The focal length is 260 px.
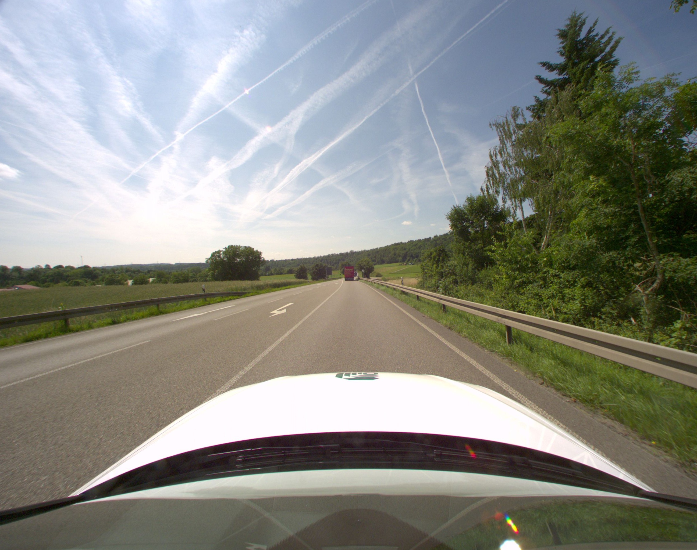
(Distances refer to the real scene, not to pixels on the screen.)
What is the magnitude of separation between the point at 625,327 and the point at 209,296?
65.1 ft

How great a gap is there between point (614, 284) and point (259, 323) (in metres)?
11.4

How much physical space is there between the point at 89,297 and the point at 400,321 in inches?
1093

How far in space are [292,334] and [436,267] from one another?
1767 cm

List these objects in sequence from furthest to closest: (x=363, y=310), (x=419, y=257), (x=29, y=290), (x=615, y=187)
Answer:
(x=29, y=290) > (x=419, y=257) > (x=363, y=310) > (x=615, y=187)

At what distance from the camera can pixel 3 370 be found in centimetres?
480

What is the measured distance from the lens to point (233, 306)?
1455 centimetres

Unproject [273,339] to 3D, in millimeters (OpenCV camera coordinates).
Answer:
(-1950, 1586, 6392)

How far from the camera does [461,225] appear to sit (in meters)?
25.5

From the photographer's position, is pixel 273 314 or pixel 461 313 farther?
pixel 273 314

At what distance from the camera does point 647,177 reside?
20.9 ft

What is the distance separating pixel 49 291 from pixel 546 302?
45.7m

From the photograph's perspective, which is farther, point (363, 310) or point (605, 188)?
point (363, 310)

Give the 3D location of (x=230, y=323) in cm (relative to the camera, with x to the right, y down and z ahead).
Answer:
(-410, 166, 868)

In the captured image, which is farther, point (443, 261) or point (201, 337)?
point (443, 261)

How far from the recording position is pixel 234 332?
24.0 feet

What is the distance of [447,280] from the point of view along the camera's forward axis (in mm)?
19781

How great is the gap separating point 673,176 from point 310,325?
942 cm

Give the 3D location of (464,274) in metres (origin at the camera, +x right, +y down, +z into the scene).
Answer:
(7.59, 0.05, 17.86)

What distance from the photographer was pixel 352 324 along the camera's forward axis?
8.18 meters

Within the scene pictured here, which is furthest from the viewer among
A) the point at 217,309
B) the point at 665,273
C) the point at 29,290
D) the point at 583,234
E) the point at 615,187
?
the point at 29,290

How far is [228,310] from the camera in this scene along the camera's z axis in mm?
12606

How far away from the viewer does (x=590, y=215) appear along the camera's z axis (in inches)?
283
